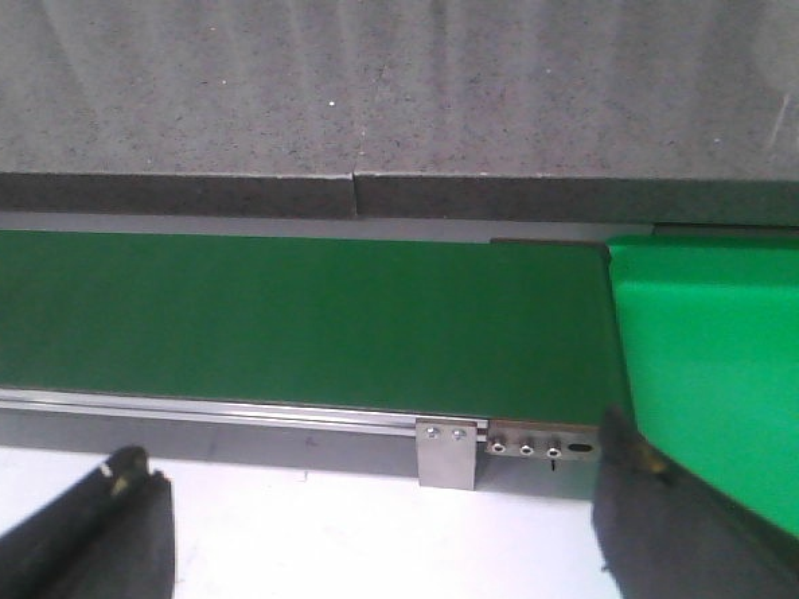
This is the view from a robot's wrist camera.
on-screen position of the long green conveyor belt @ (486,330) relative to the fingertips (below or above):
above
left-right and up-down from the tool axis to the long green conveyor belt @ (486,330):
7 cm right, 8 cm down
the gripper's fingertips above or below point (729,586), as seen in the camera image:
above
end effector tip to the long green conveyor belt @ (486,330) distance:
30 cm
